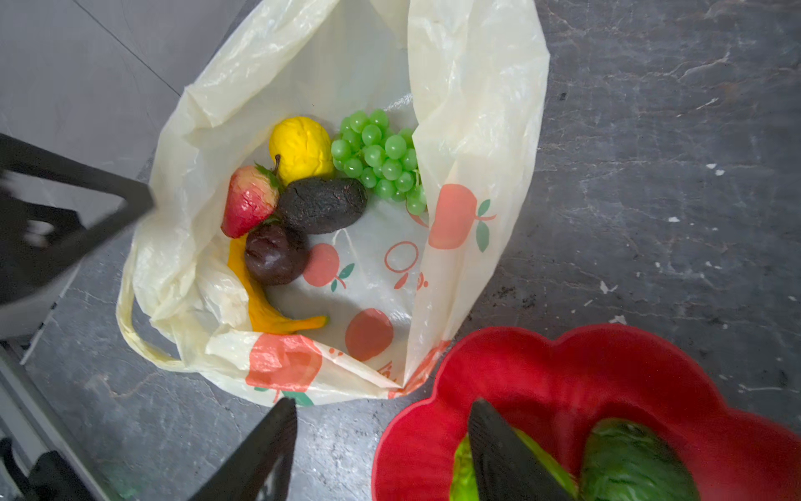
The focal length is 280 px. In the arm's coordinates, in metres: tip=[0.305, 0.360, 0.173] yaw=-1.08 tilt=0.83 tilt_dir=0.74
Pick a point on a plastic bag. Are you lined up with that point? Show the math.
Plastic bag: pixel (465, 53)
Going straight down, the gripper lands at: (419, 381)
Error right in the picture ≈ 0.044 m
Error up in the picture ≈ 0.165 m
Picture right, in the arm's axes = (cos(yaw), sin(yaw)) = (cos(-1.08), sin(-1.08)) = (0.471, -0.882)
Picture up, in the arm's axes = (-sin(yaw), cos(yaw)) = (0.882, 0.471)
Move = error right · picture right + error up · picture up = 0.044 · (0.471, -0.882) + 0.165 · (0.882, 0.471) = (0.166, 0.039) m
New position = tip + move = (0.305, 0.360) + (0.166, 0.039) = (0.471, 0.399) m
Length of the move = √(0.166² + 0.039²) = 0.171 m
Lined up (within 0.02 m)? 0.171 ≥ 0.02, so no
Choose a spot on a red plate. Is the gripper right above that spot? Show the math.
Red plate: pixel (610, 371)
Going straight down, the gripper lands at: (419, 381)
Error right in the picture ≈ 0.126 m
Error up in the picture ≈ 0.005 m
Picture right, in the arm's axes = (cos(yaw), sin(yaw)) = (cos(-1.08), sin(-1.08)) = (0.471, -0.882)
Picture up, in the arm's axes = (-sin(yaw), cos(yaw)) = (0.882, 0.471)
Move = error right · picture right + error up · picture up = 0.126 · (0.471, -0.882) + 0.005 · (0.882, 0.471) = (0.064, -0.109) m
New position = tip + move = (0.305, 0.360) + (0.064, -0.109) = (0.369, 0.251) m
Length of the move = √(0.064² + (-0.109)²) = 0.126 m
Lined up (within 0.02 m)? 0.126 ≥ 0.02, so no
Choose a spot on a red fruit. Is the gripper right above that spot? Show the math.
Red fruit: pixel (251, 202)
Going straight down, the gripper lands at: (419, 381)
Error right in the picture ≈ -0.151 m
Error up in the picture ≈ 0.143 m
Picture right, in the arm's axes = (cos(yaw), sin(yaw)) = (cos(-1.08), sin(-1.08)) = (0.471, -0.882)
Picture up, in the arm's axes = (-sin(yaw), cos(yaw)) = (0.882, 0.471)
Move = error right · picture right + error up · picture up = -0.151 · (0.471, -0.882) + 0.143 · (0.882, 0.471) = (0.055, 0.201) m
New position = tip + move = (0.305, 0.360) + (0.055, 0.201) = (0.360, 0.561) m
Length of the move = √(0.055² + 0.201²) = 0.208 m
Lined up (within 0.02 m)? 0.208 ≥ 0.02, so no
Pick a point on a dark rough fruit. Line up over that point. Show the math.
Dark rough fruit: pixel (321, 206)
Going straight down, the gripper lands at: (419, 381)
Error right in the picture ≈ -0.089 m
Error up in the picture ≈ 0.141 m
Picture right, in the arm's axes = (cos(yaw), sin(yaw)) = (cos(-1.08), sin(-1.08)) = (0.471, -0.882)
Picture up, in the arm's axes = (-sin(yaw), cos(yaw)) = (0.882, 0.471)
Move = error right · picture right + error up · picture up = -0.089 · (0.471, -0.882) + 0.141 · (0.882, 0.471) = (0.082, 0.145) m
New position = tip + move = (0.305, 0.360) + (0.082, 0.145) = (0.387, 0.505) m
Length of the move = √(0.082² + 0.145²) = 0.167 m
Lined up before moving (within 0.02 m)? 0.167 ≥ 0.02, so no
